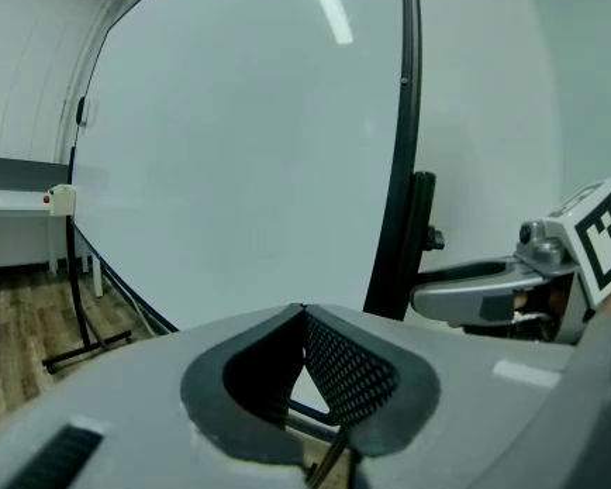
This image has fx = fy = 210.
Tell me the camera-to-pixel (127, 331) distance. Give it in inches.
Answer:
46.2
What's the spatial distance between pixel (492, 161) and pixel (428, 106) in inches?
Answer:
10.0
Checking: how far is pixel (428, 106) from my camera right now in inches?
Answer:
19.9
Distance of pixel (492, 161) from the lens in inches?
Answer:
18.6
